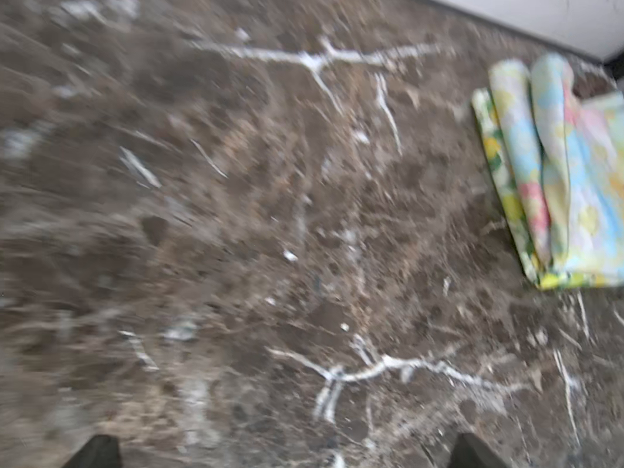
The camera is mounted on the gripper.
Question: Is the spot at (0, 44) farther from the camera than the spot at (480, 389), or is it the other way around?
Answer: the spot at (480, 389)

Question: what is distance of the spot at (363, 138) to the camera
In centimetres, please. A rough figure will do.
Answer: ~32cm

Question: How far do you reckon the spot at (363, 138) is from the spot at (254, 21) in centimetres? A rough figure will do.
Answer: ~12cm

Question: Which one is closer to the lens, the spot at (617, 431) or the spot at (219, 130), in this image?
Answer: the spot at (219, 130)

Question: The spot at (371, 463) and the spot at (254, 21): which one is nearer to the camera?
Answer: the spot at (371, 463)

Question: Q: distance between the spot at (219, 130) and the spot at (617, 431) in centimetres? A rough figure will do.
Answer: ~42cm

